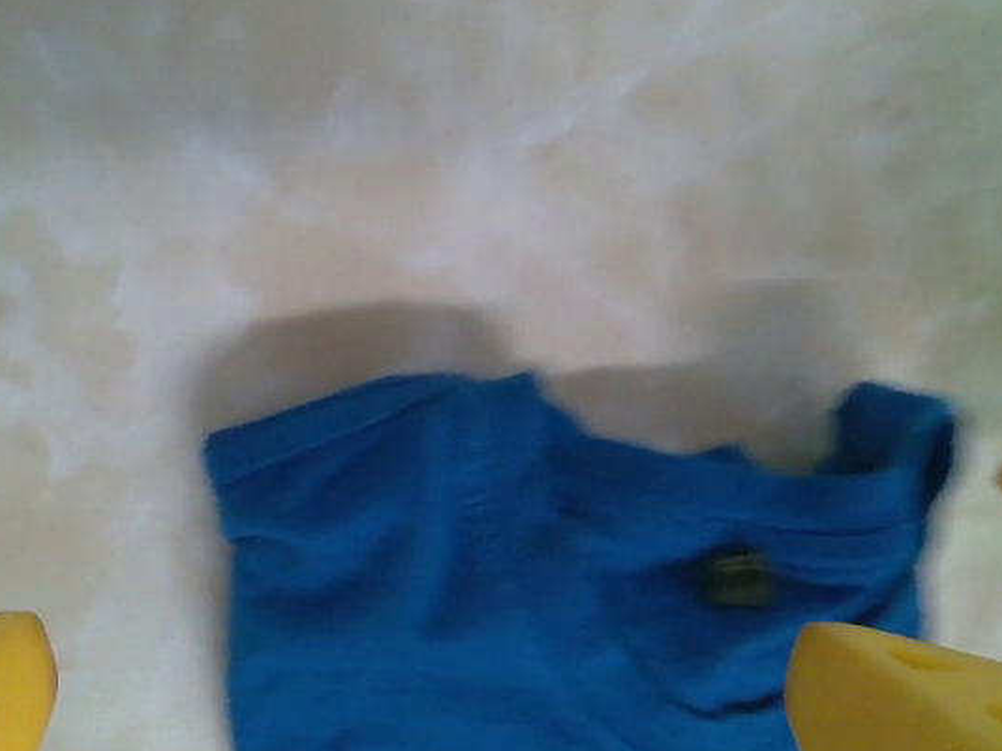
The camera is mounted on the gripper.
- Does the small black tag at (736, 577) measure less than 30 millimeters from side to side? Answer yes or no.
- yes
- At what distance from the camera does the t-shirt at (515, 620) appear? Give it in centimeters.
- 15.7 centimeters
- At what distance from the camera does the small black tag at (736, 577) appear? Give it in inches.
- 7.3 inches
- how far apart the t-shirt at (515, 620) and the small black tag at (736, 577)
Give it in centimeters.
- 6.6 centimeters
